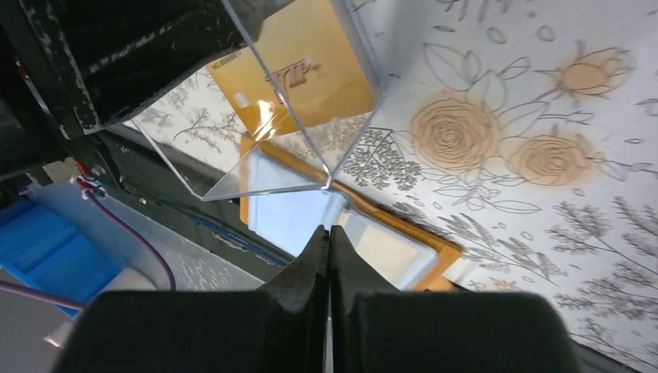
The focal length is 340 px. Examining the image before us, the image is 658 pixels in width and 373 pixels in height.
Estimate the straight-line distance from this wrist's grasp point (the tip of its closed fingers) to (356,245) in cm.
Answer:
8.1

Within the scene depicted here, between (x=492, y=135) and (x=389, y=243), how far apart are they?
0.311 feet

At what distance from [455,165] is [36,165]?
0.160m

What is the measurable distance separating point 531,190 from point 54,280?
2.512 feet

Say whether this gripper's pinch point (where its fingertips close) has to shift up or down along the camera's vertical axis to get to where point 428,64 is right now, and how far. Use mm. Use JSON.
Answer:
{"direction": "up", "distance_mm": 71}

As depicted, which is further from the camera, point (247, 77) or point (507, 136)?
point (247, 77)

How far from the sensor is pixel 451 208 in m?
0.185

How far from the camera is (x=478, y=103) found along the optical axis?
14.1 cm

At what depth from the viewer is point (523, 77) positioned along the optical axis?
0.126 metres

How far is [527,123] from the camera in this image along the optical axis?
5.37 inches

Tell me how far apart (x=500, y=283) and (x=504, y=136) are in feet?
0.349

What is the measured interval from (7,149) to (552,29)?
165 mm

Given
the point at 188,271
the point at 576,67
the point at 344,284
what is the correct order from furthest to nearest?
1. the point at 188,271
2. the point at 576,67
3. the point at 344,284

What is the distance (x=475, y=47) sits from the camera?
0.127 metres

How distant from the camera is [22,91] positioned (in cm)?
9.1

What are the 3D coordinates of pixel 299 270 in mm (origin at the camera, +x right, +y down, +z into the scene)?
(-9, 22, 93)

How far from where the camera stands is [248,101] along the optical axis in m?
0.201

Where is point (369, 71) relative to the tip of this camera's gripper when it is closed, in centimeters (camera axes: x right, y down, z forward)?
(1.8, -7.1, 0.1)

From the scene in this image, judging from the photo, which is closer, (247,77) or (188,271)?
(247,77)

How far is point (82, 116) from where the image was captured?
0.323 feet

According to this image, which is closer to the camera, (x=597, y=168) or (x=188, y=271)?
(x=597, y=168)

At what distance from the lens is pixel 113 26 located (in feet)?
0.322

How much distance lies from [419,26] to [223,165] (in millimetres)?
182

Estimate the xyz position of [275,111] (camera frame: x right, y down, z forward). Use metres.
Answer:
(-0.034, -0.046, 0.197)

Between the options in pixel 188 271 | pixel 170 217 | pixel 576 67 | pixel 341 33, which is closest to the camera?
pixel 576 67

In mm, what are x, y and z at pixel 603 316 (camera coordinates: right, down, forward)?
(153, 71, 187)

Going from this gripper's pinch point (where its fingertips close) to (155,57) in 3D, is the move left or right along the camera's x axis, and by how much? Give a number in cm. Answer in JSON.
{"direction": "left", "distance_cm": 6.0}
